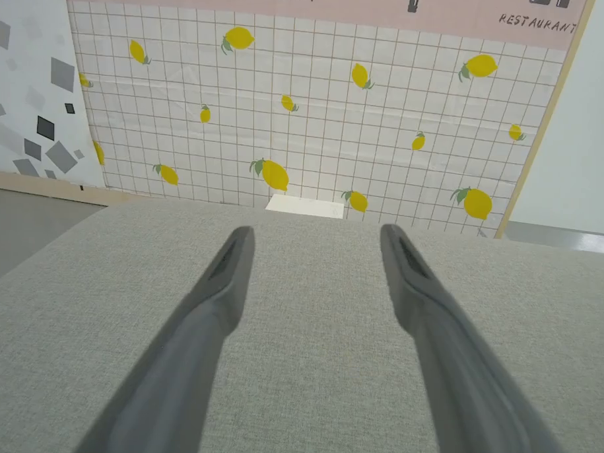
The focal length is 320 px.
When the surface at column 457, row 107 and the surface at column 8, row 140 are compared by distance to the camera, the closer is the surface at column 457, row 107.
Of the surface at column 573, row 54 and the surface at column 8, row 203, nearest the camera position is the surface at column 573, row 54.
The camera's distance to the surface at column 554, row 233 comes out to 1093 mm.
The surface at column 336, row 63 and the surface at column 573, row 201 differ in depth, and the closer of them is the surface at column 336, row 63.
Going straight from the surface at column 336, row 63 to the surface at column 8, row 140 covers 1084 mm.
